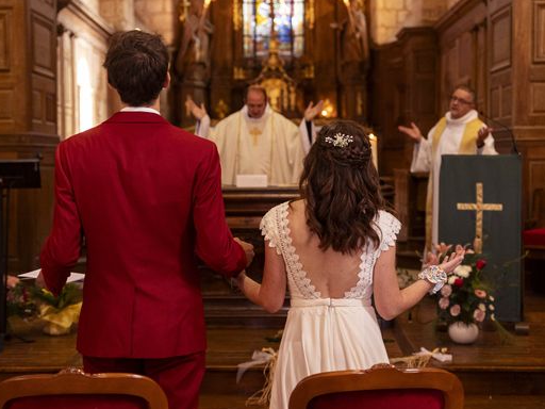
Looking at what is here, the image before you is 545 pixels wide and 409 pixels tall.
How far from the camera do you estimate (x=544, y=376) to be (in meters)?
4.33

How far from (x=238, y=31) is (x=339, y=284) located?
16262mm

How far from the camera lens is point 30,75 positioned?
7657 millimetres

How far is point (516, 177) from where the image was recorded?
17.1 ft

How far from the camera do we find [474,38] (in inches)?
389

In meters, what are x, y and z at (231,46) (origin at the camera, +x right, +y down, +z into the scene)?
(-0.96, -3.71, 18.18)

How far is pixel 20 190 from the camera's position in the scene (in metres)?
7.64

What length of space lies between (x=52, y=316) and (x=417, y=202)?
17.0 ft

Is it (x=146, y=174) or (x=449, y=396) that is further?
(x=146, y=174)

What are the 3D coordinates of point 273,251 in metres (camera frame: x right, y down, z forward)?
(0.00, 0.15, 2.53)

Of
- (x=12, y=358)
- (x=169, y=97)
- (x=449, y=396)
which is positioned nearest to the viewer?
(x=449, y=396)

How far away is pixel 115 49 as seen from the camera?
223 cm

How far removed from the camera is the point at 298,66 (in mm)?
17999

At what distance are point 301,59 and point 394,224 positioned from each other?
16062 mm

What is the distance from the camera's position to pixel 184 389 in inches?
93.7

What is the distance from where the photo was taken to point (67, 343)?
16.1 feet

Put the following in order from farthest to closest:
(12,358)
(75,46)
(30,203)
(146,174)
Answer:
(75,46)
(30,203)
(12,358)
(146,174)

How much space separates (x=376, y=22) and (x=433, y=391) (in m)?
14.7

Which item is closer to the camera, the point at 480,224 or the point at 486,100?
the point at 480,224

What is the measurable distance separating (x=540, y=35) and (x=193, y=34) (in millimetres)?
10067

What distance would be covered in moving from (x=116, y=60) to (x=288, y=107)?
585 inches

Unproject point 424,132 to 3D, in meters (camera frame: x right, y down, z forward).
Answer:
(2.43, -1.15, 12.50)
